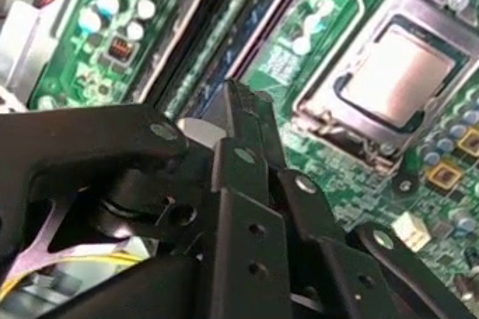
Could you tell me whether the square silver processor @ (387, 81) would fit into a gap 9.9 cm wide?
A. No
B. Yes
B. Yes
